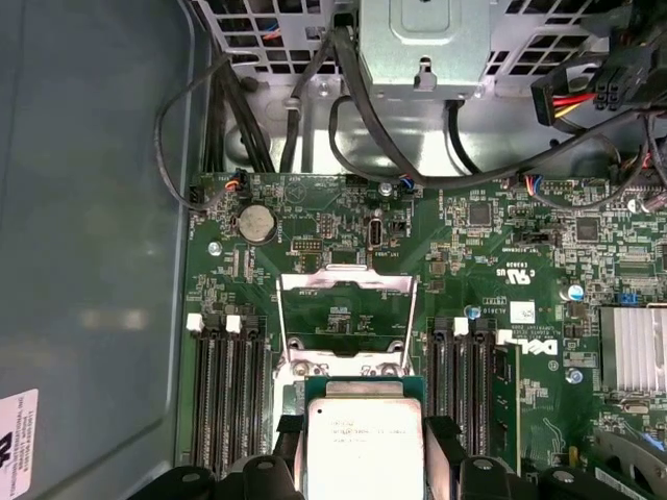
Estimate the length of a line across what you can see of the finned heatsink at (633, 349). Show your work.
Real size ≈ 4.2 cm
Endpoints: (633, 307), (633, 391)
Size in pixels = 391 − 307 = 84 px
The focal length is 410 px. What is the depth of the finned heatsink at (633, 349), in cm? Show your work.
Distance = focal length × real size ÷ size in pixels = 410 × 4.2 ÷ 84 = 20.5 cm
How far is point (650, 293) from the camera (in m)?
0.22
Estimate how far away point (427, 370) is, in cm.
21.7
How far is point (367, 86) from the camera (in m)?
0.16
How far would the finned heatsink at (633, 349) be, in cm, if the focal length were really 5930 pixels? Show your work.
Distance = focal length × real size ÷ size in pixels = 5930 × 4.2 ÷ 84 = 296.5 cm
